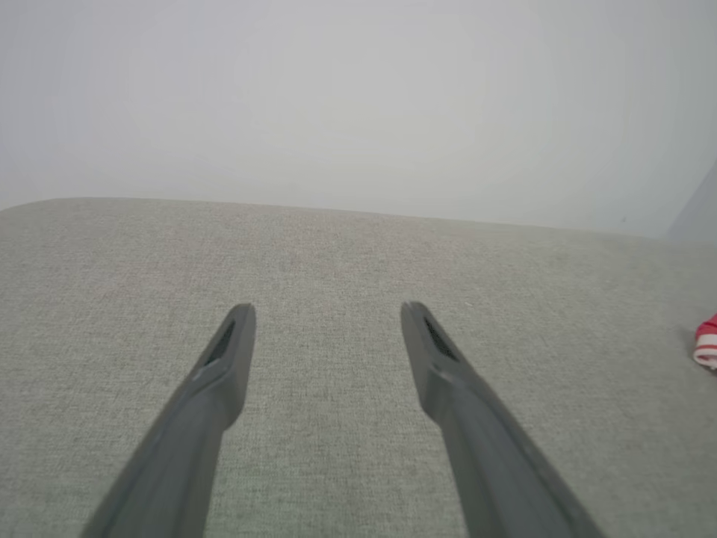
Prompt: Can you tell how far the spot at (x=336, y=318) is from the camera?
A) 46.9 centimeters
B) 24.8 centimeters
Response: B

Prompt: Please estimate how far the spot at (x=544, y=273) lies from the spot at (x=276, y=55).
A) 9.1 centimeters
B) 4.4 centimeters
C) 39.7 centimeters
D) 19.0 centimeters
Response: C

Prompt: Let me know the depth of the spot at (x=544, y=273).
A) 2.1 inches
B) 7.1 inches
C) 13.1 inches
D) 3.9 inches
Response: C

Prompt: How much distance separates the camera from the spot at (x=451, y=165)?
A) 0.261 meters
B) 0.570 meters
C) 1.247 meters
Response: B

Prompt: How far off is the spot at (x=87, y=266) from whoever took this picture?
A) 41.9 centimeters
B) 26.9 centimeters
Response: B

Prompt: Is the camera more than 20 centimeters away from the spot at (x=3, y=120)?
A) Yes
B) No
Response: A

